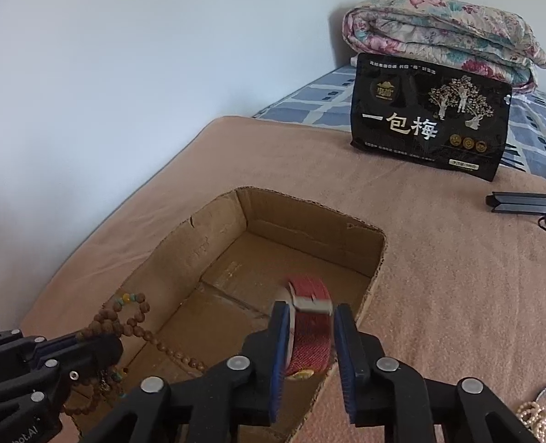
Question: How far off is point (181, 32) from whoever took this picture?
Answer: About 16.7 in.

Question: How far off is point (147, 132) from whoever took this picture?
Answer: About 17.6 in.

Question: How far off is point (510, 120) from whoever took this picture?
Answer: About 20.3 in.

